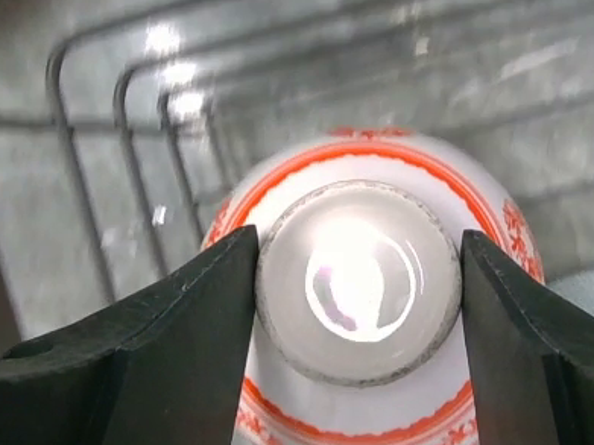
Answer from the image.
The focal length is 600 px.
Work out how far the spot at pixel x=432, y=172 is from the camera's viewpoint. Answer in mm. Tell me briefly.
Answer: Depth: 162 millimeters.
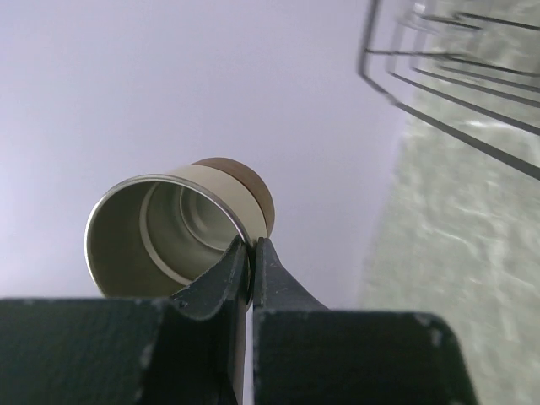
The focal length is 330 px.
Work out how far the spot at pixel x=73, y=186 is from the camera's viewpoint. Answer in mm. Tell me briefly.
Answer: Depth: 585 millimeters.
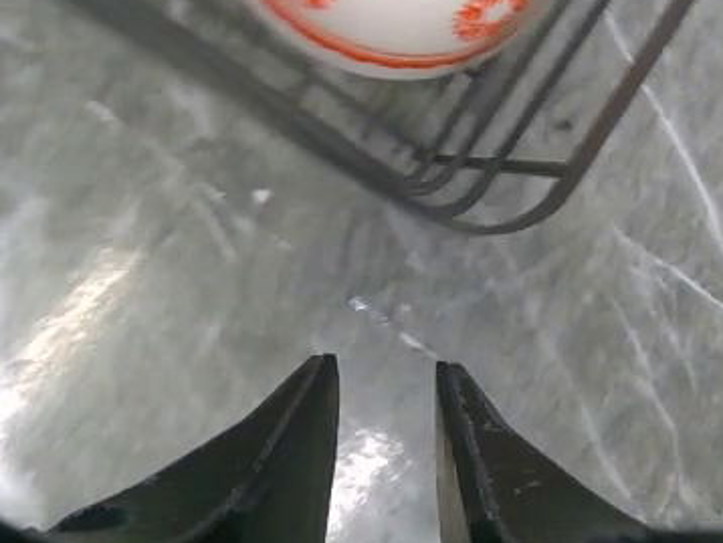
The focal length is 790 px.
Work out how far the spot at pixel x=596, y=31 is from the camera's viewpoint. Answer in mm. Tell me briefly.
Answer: Depth: 279 millimeters.
